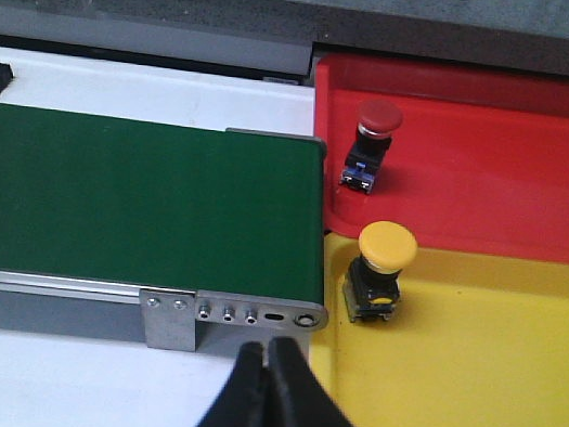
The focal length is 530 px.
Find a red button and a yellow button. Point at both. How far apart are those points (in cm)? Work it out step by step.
Red button: at (380, 116), depth ≈ 43.0 cm
Yellow button: at (388, 244), depth ≈ 34.5 cm
Difference in the image plane ≈ 10.3 cm
Depth difference = 43.0 − 34.5 = 8.5 cm
Straight-line distance = √(difference in the image plane² + depth difference²) = √(10.3² + 8.5²) = 13.4 cm
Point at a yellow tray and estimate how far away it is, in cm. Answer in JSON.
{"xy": [481, 390], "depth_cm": 36.6}
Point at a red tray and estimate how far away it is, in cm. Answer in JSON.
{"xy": [499, 167], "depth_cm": 51.9}
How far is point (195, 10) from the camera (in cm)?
51.8
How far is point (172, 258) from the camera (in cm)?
33.2
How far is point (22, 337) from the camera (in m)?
0.364
